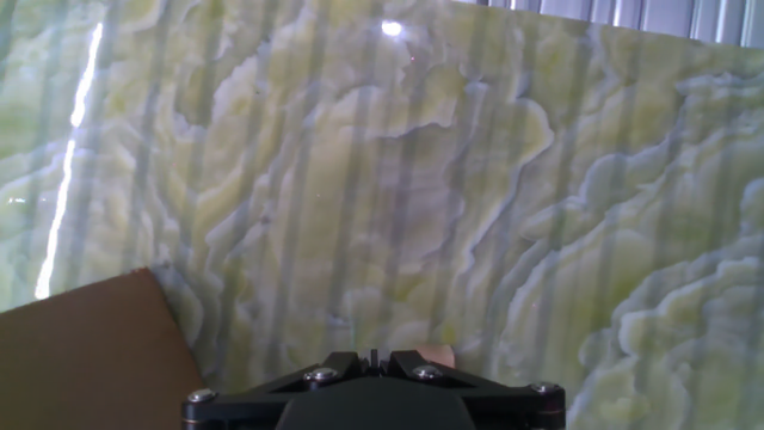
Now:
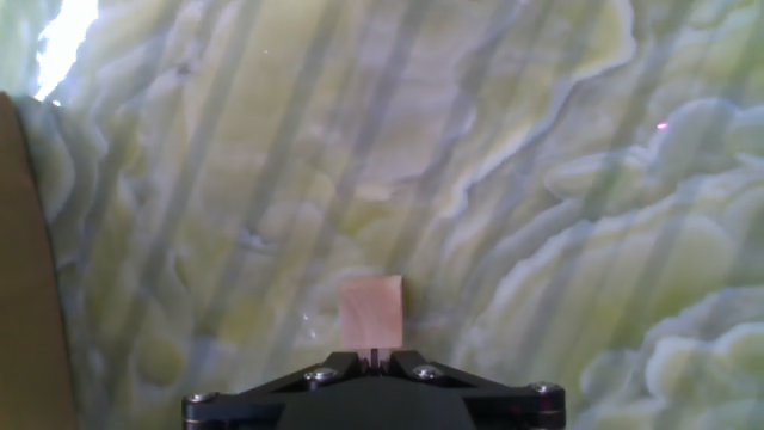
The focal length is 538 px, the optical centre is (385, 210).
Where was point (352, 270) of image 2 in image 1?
[410, 324]
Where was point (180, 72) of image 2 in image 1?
[264, 222]
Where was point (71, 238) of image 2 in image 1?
[210, 354]
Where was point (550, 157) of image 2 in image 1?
[519, 216]
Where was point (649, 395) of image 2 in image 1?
[626, 355]
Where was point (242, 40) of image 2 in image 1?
[299, 190]
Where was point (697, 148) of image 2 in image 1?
[609, 188]
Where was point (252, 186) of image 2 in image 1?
[328, 285]
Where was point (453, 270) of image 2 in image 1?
[476, 306]
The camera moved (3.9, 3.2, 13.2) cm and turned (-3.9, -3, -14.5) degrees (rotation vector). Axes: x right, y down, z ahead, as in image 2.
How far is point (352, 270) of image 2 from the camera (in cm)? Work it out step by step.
In image 1: (410, 324)
Lens distortion: small
Without the rotation = (410, 324) rotated by (3.9, 3, 14.5) degrees = (413, 293)
Parallax in x = 413 - 352 = 61 px
Pixels from centre = 413 - 385 = 28 px
Depth = (focal length * move right - pixels from centre * move ahead) / parallax = (538 * 3.9 - 28 * 13.2) / 61 = (2098.2 - 369.6) / 61 = 1728.6 / 61 = 28.3 cm
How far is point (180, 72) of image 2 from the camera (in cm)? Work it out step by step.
In image 1: (264, 222)
Lens distortion: small
Without the rotation = (264, 222) rotated by (3.9, 3, 14.5) degrees = (298, 159)
Parallax in x = 298 - 180 = 118 px
Pixels from centre = 298 - 385 = -87 px
Depth = (focal length * move right - pixels from centre * move ahead) / parallax = (538 * 3.9 - (-87) * 13.2) / 118 = (2098.2 - (-1148.4)) / 118 = 3246.6 / 118 = 27.5 cm
